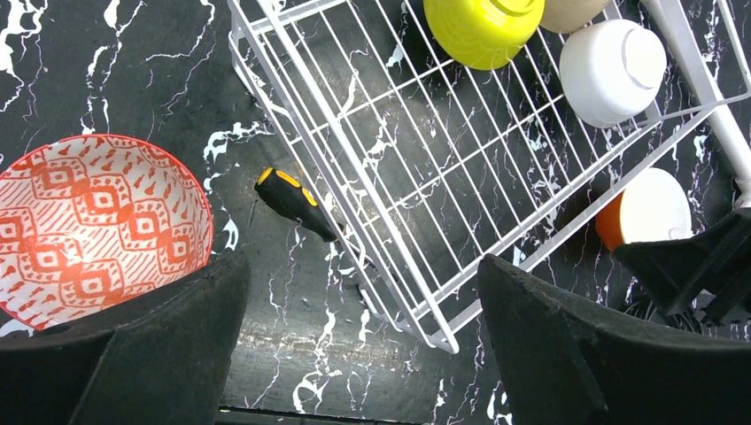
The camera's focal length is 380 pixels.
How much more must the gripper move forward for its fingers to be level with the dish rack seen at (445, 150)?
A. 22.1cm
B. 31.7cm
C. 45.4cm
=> A. 22.1cm
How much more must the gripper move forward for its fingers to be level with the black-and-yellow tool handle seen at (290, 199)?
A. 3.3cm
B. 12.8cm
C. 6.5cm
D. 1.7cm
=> B. 12.8cm
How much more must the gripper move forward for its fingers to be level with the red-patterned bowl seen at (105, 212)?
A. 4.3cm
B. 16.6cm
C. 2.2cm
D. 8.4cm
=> D. 8.4cm
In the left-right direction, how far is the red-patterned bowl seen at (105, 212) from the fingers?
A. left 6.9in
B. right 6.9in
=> A. left 6.9in
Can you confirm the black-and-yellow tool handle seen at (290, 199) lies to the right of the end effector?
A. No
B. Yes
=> A. No
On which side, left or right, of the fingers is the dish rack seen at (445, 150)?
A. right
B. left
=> A. right
